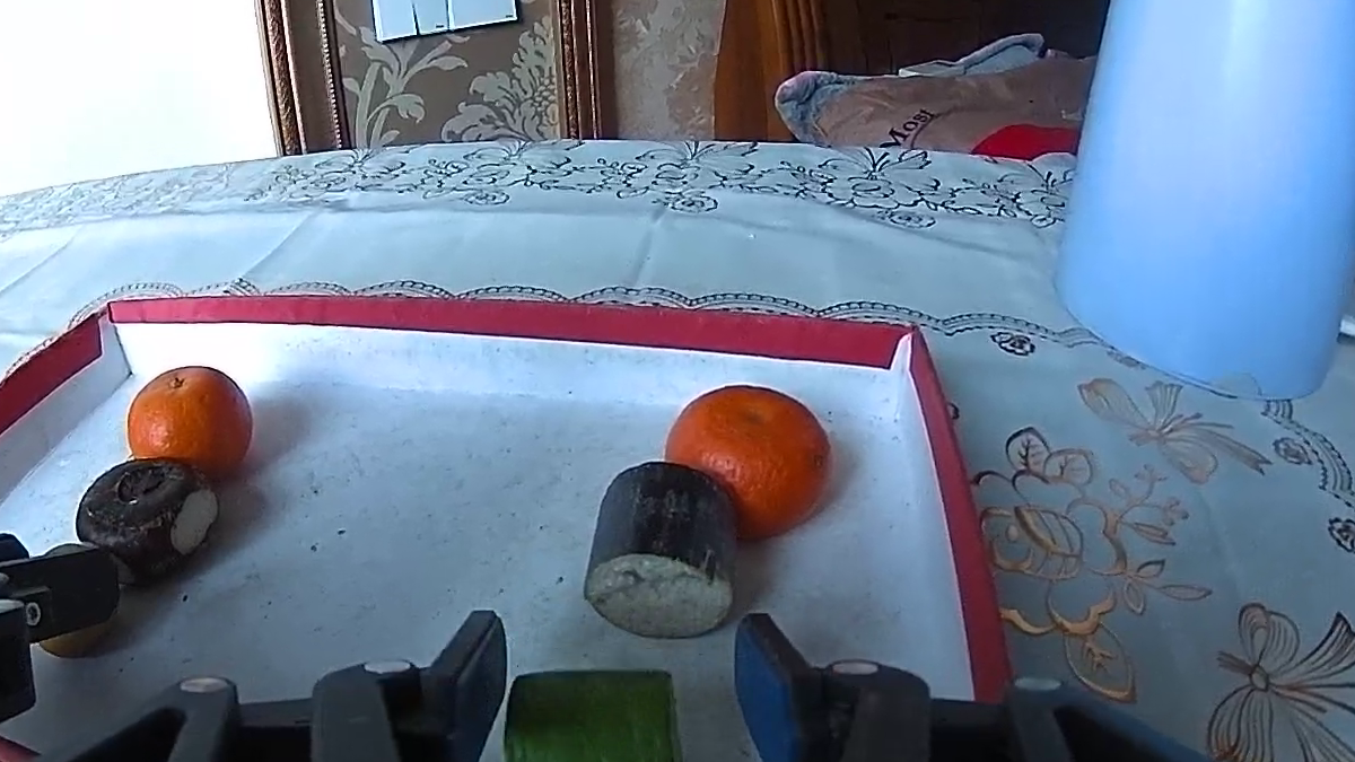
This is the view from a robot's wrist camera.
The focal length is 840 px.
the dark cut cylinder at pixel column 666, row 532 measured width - 3.2 centimetres
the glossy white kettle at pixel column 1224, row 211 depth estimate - 26.0 centimetres
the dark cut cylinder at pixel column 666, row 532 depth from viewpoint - 18.3 centimetres
